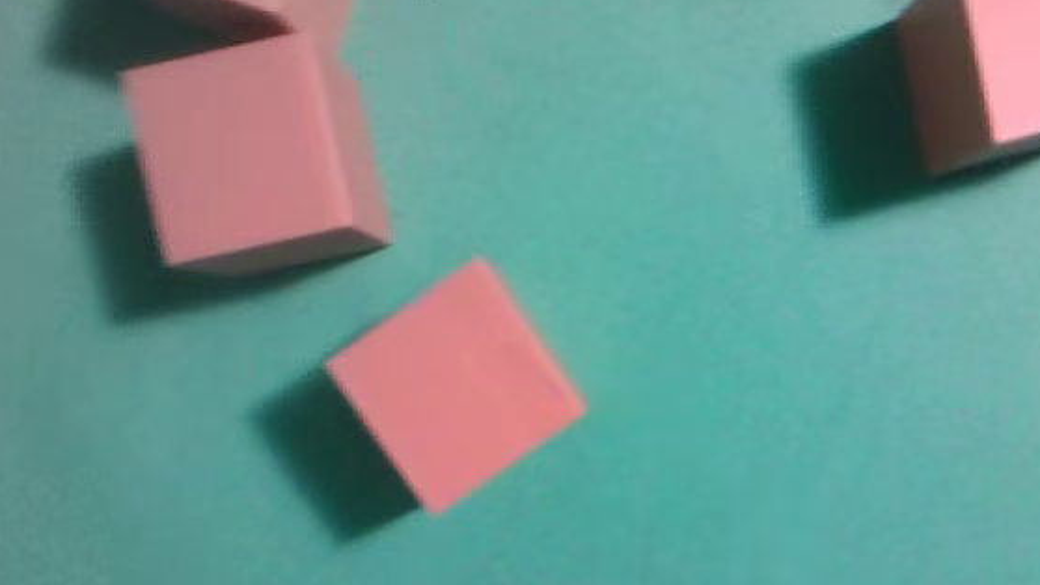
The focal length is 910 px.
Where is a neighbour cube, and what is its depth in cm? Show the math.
Location: (258, 157)
Edges: (147, 182), (367, 133)
Size in pixels = √((367 − 147)² + (182 − 133)²) = 225 px
Actual size ≈ 3.8 cm
Depth = focal length × actual size ÷ size in pixels = 910 × 3.8 ÷ 225 = 15.4 cm
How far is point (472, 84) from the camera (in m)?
0.170
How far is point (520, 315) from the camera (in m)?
0.143
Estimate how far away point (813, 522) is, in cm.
17.6
